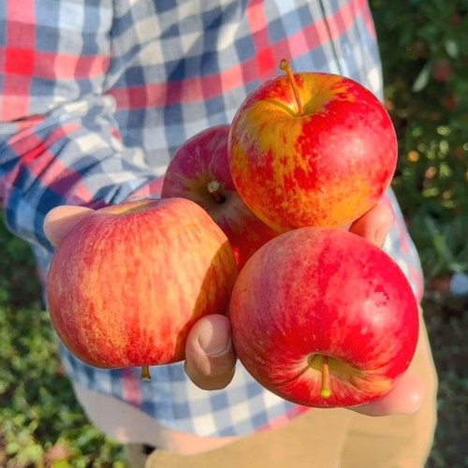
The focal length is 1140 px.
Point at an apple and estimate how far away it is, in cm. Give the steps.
Pixel: (138, 282)
Endpoints: (57, 332), (222, 231)
Span in the image = √((222 - 57)² + (332 - 231)²) = 193 px
Real span ≈ 7.9 cm
Distance = focal length × real span / span in the image = 1140 × 7.9 / 193 = 46.7 cm
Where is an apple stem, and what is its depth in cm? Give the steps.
Pixel: (292, 82)
Endpoints: (283, 59), (302, 114)
Span in the image = √((302 - 283)² + (114 - 59)²) = 58 px
Real span ≈ 2.4 cm
Distance = focal length × real span / span in the image = 1140 × 2.4 / 58 = 47.2 cm
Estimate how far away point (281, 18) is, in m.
0.596
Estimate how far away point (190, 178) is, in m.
0.513
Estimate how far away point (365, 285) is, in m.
0.445
